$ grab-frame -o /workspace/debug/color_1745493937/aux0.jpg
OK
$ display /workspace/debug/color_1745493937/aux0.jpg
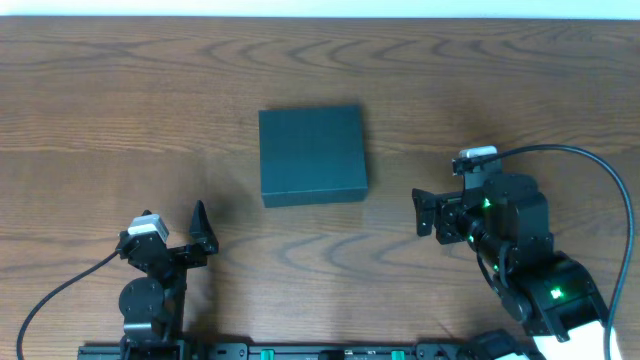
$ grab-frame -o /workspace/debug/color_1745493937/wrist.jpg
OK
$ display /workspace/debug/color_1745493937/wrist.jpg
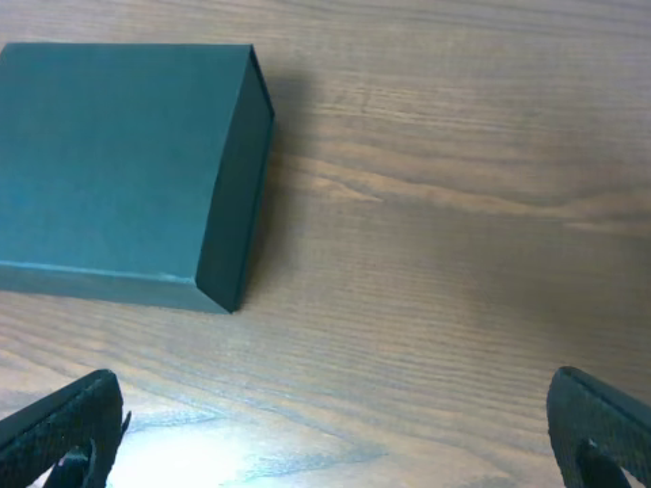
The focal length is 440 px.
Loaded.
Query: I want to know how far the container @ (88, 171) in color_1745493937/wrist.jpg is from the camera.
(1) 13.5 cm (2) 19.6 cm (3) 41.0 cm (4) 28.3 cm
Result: 4
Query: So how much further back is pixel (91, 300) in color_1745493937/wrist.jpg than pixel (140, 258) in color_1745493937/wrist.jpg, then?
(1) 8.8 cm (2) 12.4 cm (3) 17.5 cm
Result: 1
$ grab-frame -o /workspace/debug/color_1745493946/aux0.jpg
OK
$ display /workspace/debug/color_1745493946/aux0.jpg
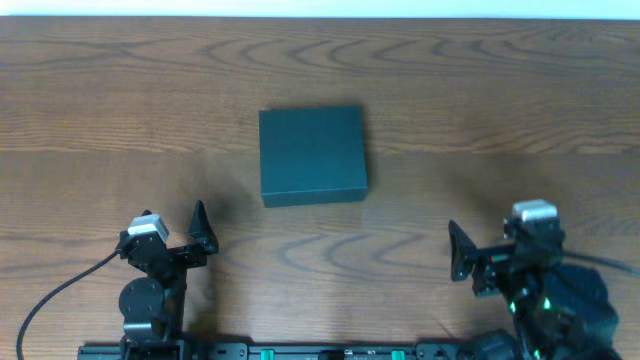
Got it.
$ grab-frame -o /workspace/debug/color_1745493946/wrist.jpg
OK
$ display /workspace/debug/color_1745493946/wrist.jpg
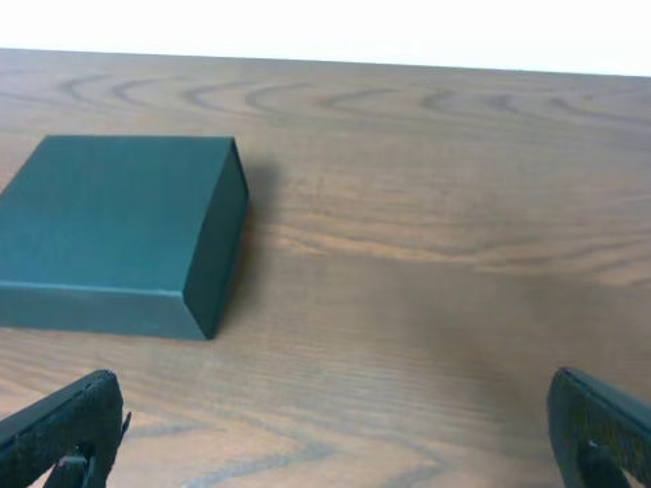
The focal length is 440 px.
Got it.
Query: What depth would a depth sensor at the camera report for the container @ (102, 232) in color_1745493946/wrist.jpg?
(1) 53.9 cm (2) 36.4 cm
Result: 2
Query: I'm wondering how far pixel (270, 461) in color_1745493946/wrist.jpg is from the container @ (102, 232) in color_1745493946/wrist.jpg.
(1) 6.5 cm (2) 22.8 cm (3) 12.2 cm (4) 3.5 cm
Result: 2
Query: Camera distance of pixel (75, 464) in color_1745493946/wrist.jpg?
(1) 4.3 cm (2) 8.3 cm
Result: 2
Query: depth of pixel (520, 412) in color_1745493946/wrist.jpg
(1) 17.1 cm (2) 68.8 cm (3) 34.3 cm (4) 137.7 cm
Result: 3
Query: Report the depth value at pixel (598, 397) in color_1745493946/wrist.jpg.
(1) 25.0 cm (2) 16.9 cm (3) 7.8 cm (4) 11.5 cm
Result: 3
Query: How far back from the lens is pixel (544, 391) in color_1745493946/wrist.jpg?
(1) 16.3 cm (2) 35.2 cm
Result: 2
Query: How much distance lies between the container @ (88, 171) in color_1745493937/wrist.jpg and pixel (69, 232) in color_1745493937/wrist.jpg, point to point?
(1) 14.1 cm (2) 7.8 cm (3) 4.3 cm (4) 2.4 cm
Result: 3
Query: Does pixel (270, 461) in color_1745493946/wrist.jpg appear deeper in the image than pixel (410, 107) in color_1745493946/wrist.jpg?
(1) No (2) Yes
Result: 1
